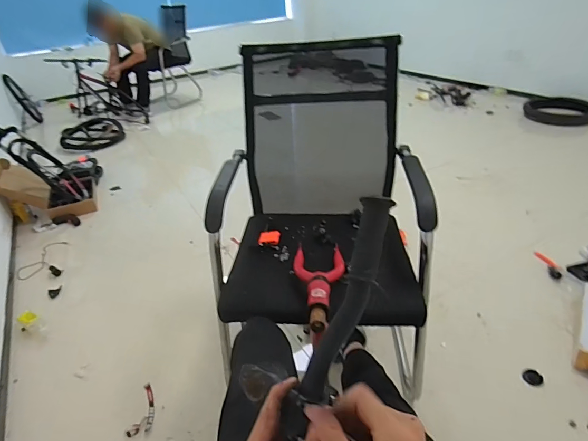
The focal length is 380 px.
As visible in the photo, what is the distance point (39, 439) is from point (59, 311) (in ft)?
1.815

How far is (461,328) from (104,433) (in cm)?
120.3

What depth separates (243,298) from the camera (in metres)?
0.906

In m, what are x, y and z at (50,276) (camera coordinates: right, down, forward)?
(-1.138, 0.259, 1.709)

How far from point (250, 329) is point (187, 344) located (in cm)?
65.6

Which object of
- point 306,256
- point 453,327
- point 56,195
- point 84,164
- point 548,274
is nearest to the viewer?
point 306,256

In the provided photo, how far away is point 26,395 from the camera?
119.9 cm

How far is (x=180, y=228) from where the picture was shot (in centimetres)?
203.9

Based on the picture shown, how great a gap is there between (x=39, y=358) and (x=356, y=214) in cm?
122.4

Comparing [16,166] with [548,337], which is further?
[16,166]

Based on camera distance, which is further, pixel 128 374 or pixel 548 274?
pixel 548 274

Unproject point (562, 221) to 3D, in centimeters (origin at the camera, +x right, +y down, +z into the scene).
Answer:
(128.1, 0.6, 186.7)

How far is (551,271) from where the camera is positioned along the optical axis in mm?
1567

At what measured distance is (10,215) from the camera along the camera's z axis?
6.529 ft

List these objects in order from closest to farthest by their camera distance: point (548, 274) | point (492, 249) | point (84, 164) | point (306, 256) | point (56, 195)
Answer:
1. point (306, 256)
2. point (548, 274)
3. point (492, 249)
4. point (56, 195)
5. point (84, 164)

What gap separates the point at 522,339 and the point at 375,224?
1235 millimetres

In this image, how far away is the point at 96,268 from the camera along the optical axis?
178.2 cm

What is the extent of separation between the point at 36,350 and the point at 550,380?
1.735m

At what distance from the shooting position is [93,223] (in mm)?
2118

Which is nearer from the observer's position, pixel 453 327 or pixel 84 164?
pixel 453 327

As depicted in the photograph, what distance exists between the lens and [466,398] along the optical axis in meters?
1.142

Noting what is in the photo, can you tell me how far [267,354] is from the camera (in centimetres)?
72.4

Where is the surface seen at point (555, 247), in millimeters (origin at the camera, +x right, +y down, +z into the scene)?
(1135, 116, 1699)
